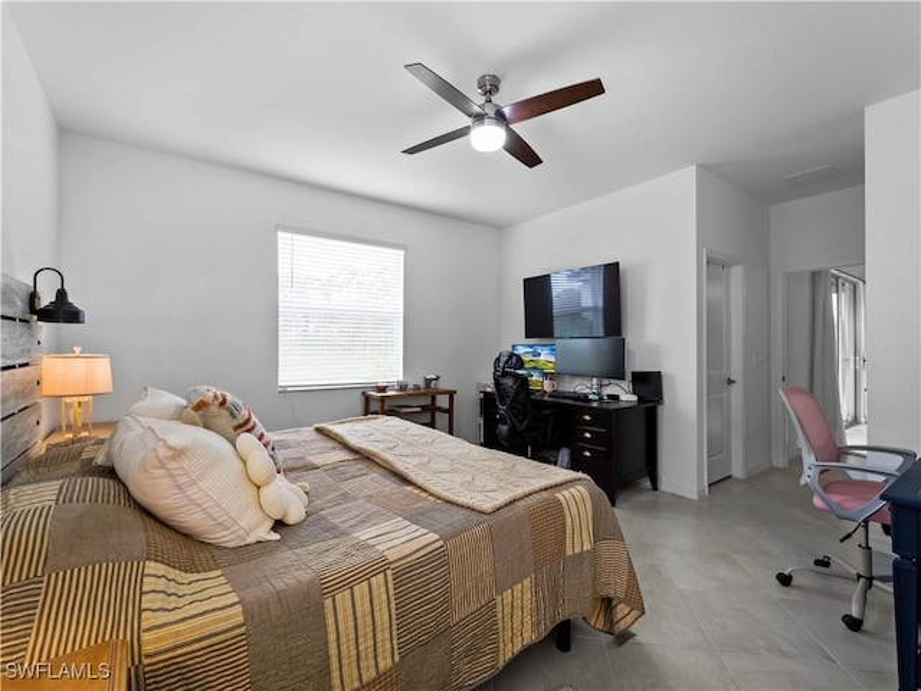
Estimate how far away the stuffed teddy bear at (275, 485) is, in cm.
130.0
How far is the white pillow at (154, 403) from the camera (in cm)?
157.0
